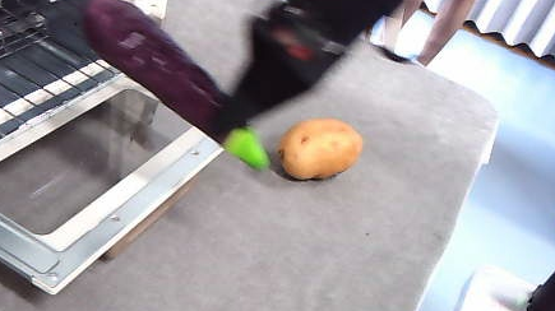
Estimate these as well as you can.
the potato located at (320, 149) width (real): 6.3cm
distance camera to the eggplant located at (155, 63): 40.1cm
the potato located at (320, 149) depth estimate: 58.8cm
